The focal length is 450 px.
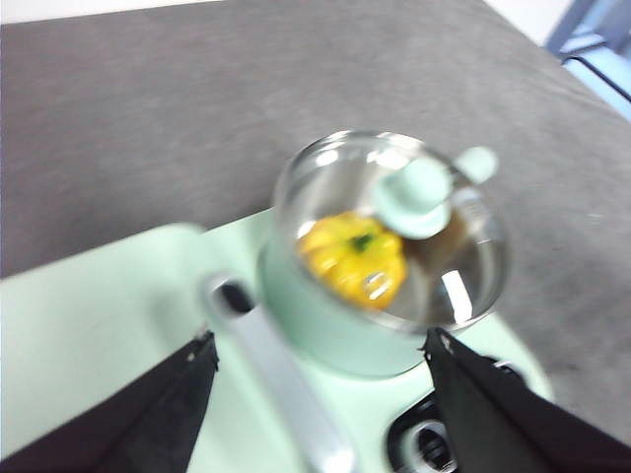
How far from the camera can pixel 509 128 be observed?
0.646m

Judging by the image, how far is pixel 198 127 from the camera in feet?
1.601

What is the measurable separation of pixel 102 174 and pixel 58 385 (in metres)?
0.238

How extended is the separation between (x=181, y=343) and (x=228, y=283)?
0.049 metres

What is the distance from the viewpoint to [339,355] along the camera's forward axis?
294mm

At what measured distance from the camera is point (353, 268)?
27.8 centimetres

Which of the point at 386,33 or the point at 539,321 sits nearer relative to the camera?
the point at 539,321

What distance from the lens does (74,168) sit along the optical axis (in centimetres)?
41.7

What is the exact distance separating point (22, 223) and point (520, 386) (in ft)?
1.339

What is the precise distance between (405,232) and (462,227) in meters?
0.085

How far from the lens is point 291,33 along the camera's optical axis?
63.5 cm

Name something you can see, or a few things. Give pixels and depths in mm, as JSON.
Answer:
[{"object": "lid", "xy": [389, 232], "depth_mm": 287}]

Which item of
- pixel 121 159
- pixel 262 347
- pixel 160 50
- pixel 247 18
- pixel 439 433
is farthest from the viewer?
pixel 247 18

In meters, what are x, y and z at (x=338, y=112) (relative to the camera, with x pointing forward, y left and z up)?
(0.566, -0.020, 0.157)

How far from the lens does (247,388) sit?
25.9cm

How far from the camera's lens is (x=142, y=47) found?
534 millimetres

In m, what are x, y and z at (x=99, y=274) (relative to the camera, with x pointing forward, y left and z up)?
(0.276, 0.137, -0.023)

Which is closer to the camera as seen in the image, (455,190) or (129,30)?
(455,190)
